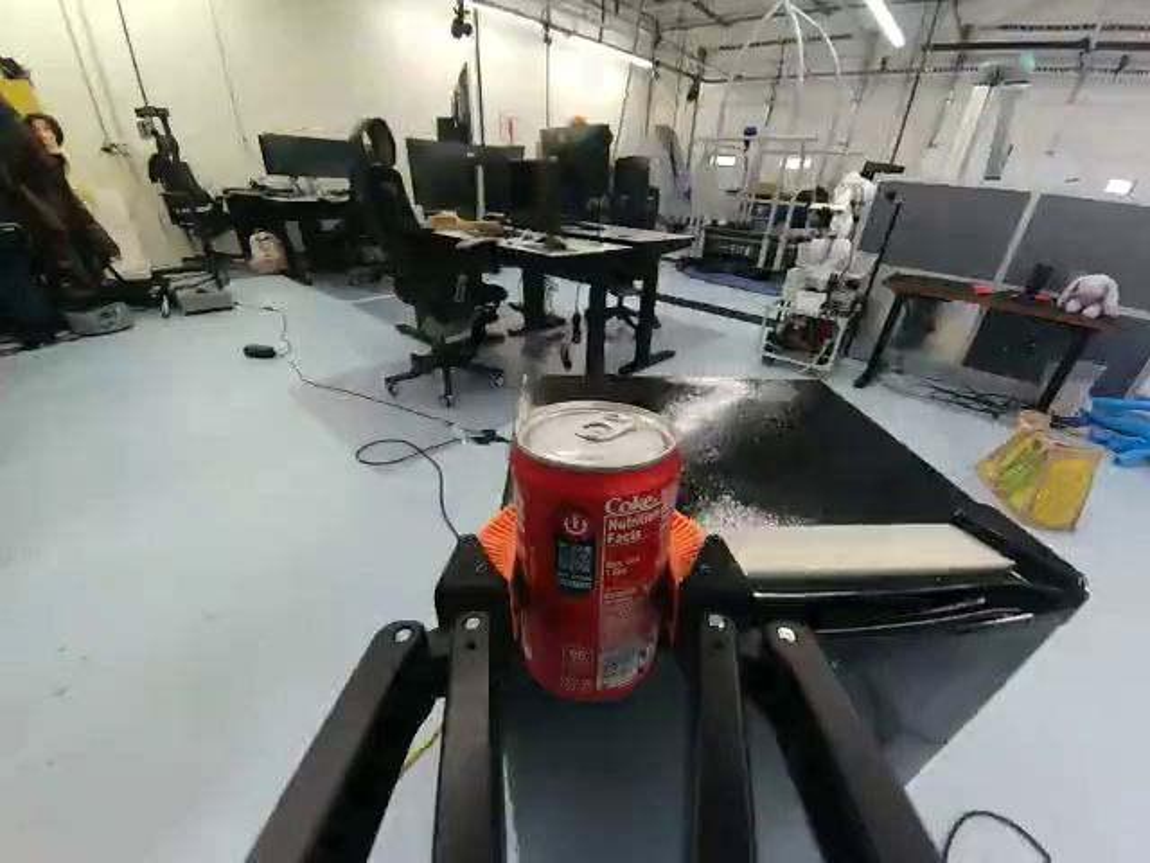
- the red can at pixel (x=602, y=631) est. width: 5.3 centimeters.
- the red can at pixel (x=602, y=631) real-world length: 11.7 centimeters.
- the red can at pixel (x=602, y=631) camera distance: 15.9 centimeters.
